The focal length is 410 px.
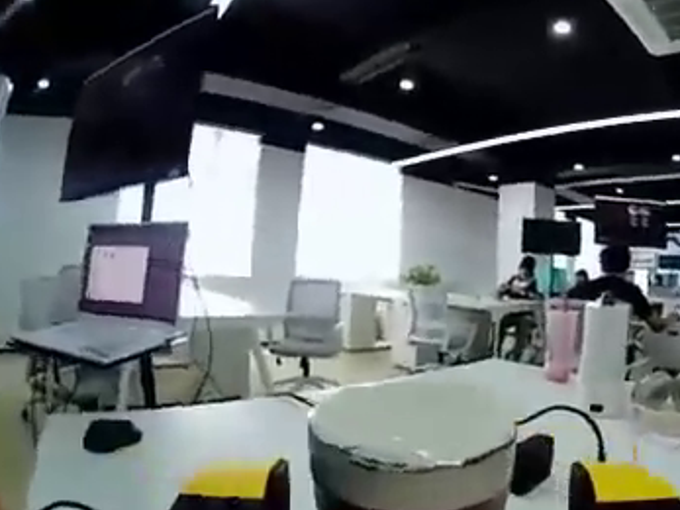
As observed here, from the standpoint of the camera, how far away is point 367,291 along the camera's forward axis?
190.10 inches

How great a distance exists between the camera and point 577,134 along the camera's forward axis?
13.434 feet

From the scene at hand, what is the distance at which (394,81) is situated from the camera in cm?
382.5

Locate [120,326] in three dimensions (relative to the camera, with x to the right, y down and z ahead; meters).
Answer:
(-0.494, 0.146, 0.817)

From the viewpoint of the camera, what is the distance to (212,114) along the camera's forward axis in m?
4.40

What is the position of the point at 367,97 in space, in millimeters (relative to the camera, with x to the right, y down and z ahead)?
(242, -1682, 4195)

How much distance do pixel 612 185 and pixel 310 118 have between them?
13.516ft

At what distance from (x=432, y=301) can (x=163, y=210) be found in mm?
2847

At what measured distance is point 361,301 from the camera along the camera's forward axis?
4.58 metres

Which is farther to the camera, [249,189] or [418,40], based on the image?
[249,189]

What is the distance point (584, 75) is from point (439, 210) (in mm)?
2987

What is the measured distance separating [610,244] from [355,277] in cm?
328.3

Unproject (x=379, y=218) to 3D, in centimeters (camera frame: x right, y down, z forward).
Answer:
(51.4, -48.2, 546.0)

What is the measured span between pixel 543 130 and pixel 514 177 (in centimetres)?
162.0

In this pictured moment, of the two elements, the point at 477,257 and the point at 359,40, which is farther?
the point at 477,257

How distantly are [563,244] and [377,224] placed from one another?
2.54 metres

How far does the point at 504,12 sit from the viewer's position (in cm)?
245.1

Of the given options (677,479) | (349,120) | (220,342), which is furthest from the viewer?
(349,120)

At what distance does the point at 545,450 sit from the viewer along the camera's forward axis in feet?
1.35

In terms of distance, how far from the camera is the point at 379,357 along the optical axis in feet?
13.57

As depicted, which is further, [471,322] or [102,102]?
[471,322]

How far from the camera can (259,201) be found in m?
4.71

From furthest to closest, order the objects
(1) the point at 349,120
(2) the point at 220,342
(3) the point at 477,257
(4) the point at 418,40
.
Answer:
(3) the point at 477,257 > (1) the point at 349,120 > (4) the point at 418,40 > (2) the point at 220,342
